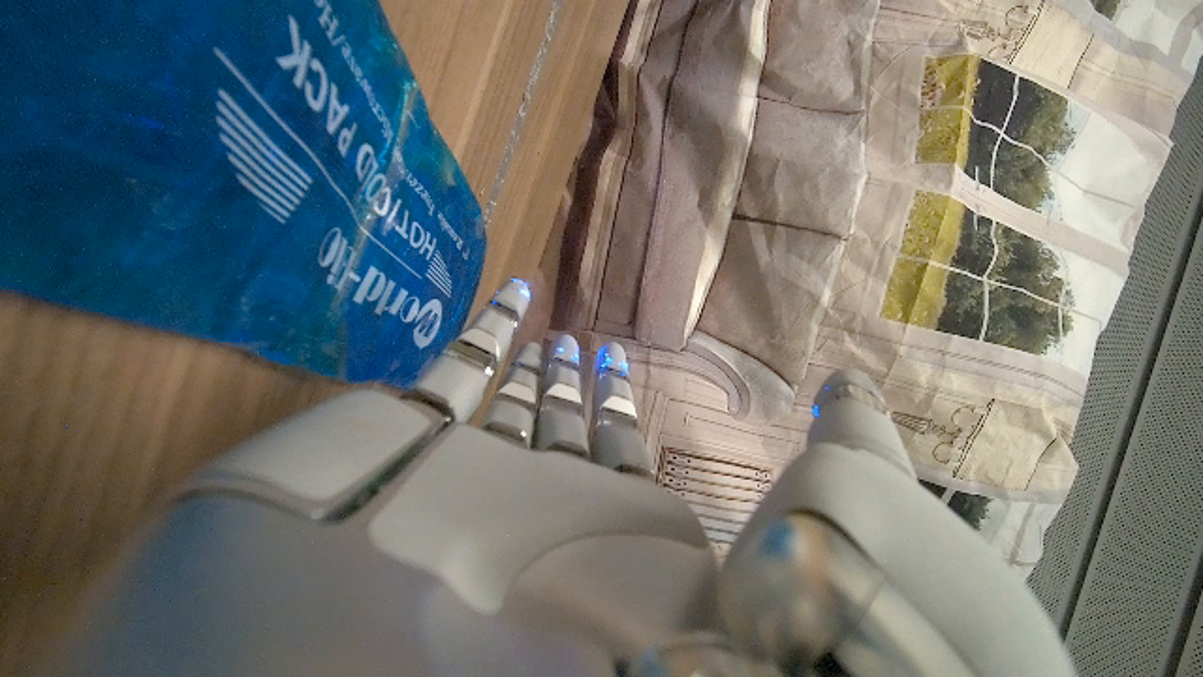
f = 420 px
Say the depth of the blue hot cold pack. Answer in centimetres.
Around 11.4 centimetres.
